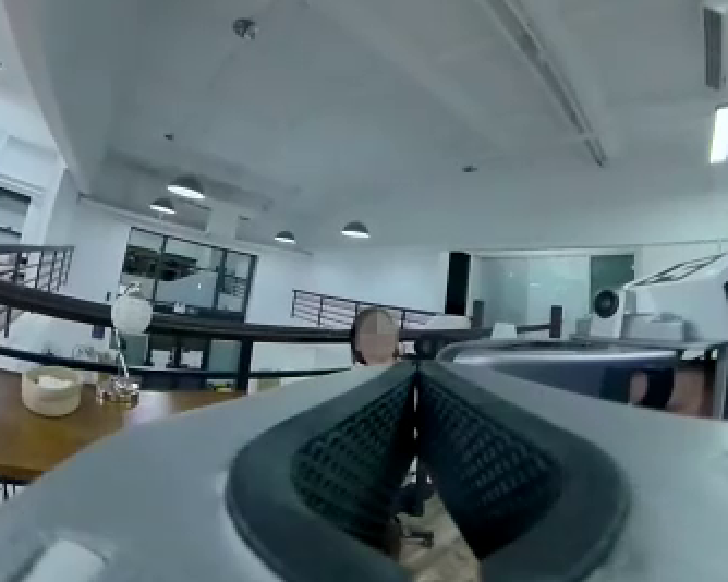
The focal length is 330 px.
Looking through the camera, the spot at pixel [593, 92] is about 2.50 meters away.
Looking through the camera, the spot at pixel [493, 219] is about 5.38 meters away.
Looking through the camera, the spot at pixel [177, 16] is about 2.55 meters away.
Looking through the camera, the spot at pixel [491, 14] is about 1.85 meters away.
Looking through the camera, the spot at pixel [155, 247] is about 7.28 meters away.
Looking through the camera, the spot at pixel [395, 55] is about 2.82 meters away.
